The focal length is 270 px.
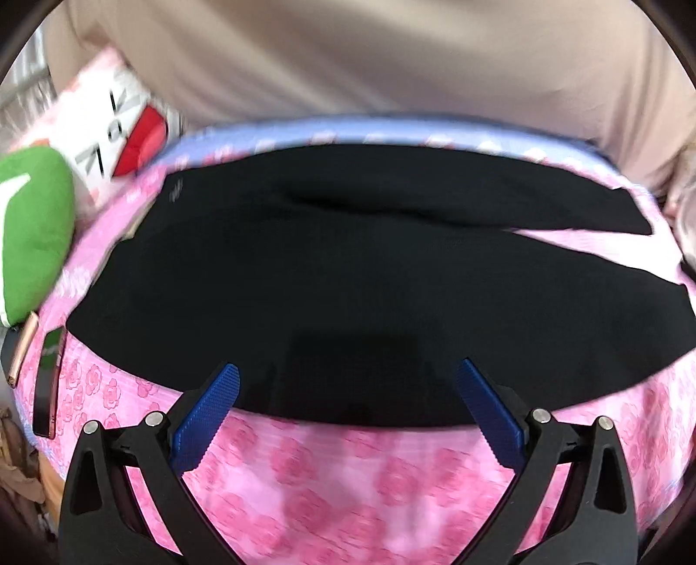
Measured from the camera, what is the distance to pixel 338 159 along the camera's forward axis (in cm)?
27.6

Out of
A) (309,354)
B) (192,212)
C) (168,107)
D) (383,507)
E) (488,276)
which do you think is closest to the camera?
(383,507)

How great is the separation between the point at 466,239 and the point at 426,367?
0.13 meters

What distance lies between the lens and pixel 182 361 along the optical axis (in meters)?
0.17

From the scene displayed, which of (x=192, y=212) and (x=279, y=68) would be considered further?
(x=279, y=68)

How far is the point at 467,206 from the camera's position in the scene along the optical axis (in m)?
0.24

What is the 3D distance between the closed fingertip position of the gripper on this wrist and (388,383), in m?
0.05

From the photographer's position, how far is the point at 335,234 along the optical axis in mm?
238

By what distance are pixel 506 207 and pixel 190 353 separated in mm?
327

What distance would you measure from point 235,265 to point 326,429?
15.4 centimetres

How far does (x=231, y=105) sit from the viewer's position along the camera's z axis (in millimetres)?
421

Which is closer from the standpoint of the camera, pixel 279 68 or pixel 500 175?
pixel 500 175

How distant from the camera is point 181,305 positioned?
20.1cm

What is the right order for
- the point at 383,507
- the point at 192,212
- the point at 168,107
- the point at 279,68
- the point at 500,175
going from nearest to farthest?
the point at 383,507, the point at 500,175, the point at 192,212, the point at 279,68, the point at 168,107

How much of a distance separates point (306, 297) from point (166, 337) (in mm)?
127

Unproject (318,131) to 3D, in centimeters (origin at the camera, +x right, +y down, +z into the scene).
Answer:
(-5.1, -27.4, 43.1)

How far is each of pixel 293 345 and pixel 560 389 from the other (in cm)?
20.4

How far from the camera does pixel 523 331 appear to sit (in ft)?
0.56

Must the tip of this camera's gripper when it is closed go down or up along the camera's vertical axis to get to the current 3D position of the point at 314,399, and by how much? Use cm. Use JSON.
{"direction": "down", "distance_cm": 4.0}

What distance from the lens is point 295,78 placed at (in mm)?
363

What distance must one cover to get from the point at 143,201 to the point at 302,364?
0.44m

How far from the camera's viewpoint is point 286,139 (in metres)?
0.43

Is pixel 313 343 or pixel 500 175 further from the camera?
pixel 500 175

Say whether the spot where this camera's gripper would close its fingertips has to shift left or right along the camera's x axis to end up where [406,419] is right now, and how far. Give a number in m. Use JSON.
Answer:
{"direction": "right", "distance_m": 0.038}

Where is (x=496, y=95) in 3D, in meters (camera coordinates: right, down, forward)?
(0.247, -0.308, 0.310)

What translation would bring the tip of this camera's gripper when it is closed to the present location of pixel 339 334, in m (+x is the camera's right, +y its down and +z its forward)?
(-0.005, 0.002, 0.053)

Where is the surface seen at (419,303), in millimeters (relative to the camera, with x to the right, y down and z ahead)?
(54, 16, 194)
